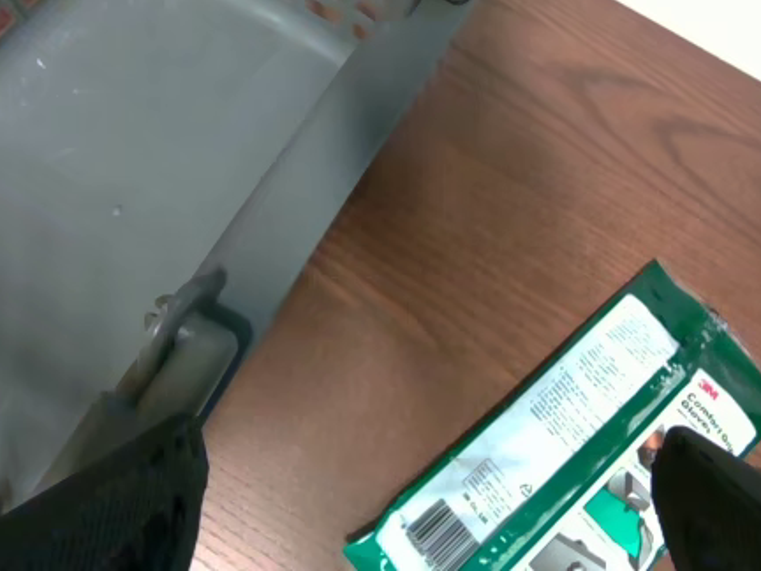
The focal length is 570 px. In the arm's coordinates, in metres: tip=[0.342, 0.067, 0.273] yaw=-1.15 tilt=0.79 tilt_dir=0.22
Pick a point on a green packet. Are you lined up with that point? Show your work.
Green packet: pixel (532, 497)
Spot straight below the gripper: (330, 444)
Gap right in the picture ≈ 0.125 m
Gap up in the picture ≈ -0.031 m
Picture right, in the arm's axes = (cos(yaw), sin(yaw)) = (cos(-1.15), sin(-1.15)) = (0.408, -0.913)
Picture up, in the arm's axes = (-sin(yaw), cos(yaw)) = (0.913, 0.408)
Move = gap right × picture right + gap up × picture up = 0.125 × (0.408, -0.913) + (-0.031) × (0.913, 0.408) = (0.023, -0.127) m
Target = tip + move = (0.342, 0.067) + (0.023, -0.127) = (0.365, -0.060) m
Distance to move = √(0.023² + (-0.127)²) = 0.129 m
Lined up (within 0.02 m)? 0.129 ≥ 0.02, so no
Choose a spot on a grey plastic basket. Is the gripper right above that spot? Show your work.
Grey plastic basket: pixel (132, 96)
Spot straight below the gripper: (330, 444)
Gap right in the picture ≈ -0.146 m
Gap up in the picture ≈ 0.220 m
Picture right, in the arm's axes = (cos(yaw), sin(yaw)) = (cos(-1.15), sin(-1.15)) = (0.408, -0.913)
Picture up, in the arm's axes = (-sin(yaw), cos(yaw)) = (0.913, 0.408)
Move = gap right × picture right + gap up × picture up = -0.146 × (0.408, -0.913) + 0.220 × (0.913, 0.408) = (0.141, 0.223) m
Target = tip + move = (0.342, 0.067) + (0.141, 0.223) = (0.483, 0.290) m
Distance to move = √(0.141² + 0.223²) = 0.264 m
Lined up (within 0.02 m)? 0.264 ≥ 0.02, so no
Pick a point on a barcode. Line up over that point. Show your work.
Barcode: pixel (439, 534)
Spot straight below the gripper: (330, 444)
Gap right in the picture ≈ 0.068 m
Gap up in the picture ≈ -0.052 m
Picture right, in the arm's axes = (cos(yaw), sin(yaw)) = (cos(-1.15), sin(-1.15)) = (0.408, -0.913)
Picture up, in the arm's axes = (-sin(yaw), cos(yaw)) = (0.913, 0.408)
Move = gap right × picture right + gap up × picture up = 0.068 × (0.408, -0.913) + (-0.052) × (0.913, 0.408) = (-0.020, -0.083) m
Target = tip + move = (0.342, 0.067) + (-0.020, -0.083) = (0.322, -0.016) m
Distance to move = √((-0.020)² + (-0.083)²) = 0.085 m
Already lined up (within 0.02 m)? 0.085 ≥ 0.02, so no
